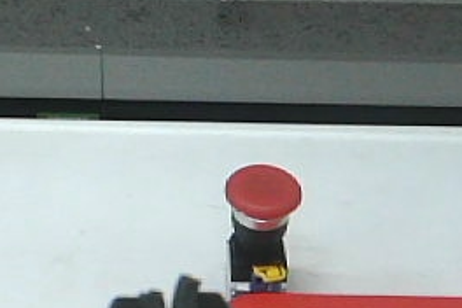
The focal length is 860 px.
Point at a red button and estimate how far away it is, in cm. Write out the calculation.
Location: (263, 191)
Edge pixels: (226, 192), (300, 192)
Size in pixels = 300 - 226 = 74 px
Physical size ≈ 3.7 cm
Distance from the camera = focal length · physical size / size in pixels = 860 · 3.7 / 74 = 43.0 cm
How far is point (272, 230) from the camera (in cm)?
42.6
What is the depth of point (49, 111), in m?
0.615
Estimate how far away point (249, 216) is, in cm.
41.9
